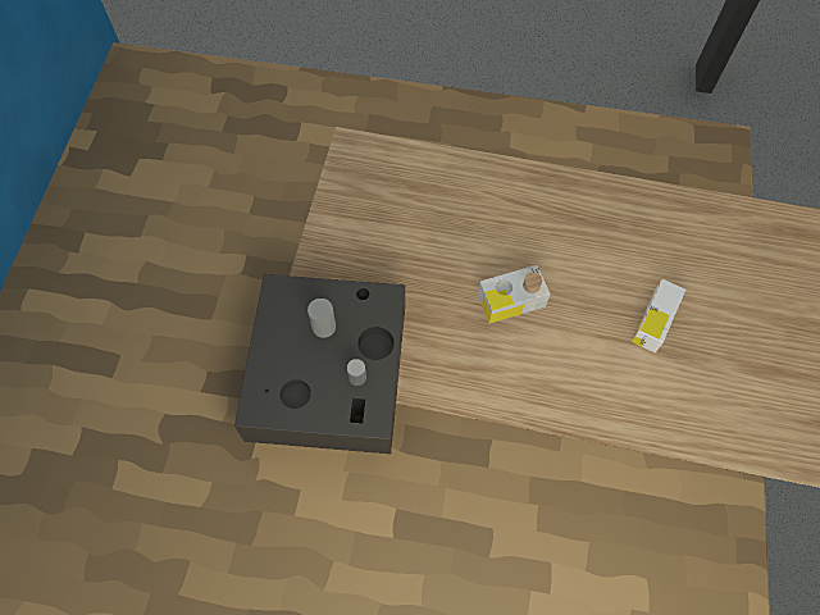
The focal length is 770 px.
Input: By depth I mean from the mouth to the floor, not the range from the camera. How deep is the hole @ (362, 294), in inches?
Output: 0.6
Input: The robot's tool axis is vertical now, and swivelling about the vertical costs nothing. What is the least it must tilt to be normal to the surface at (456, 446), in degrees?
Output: 0
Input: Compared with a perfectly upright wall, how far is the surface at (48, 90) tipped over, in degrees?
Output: 0
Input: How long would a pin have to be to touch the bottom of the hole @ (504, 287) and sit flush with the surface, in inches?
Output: 0.3
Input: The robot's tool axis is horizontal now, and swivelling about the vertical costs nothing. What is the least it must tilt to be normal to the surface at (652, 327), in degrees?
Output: 90
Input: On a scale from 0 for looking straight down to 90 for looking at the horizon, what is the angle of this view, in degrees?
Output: 26
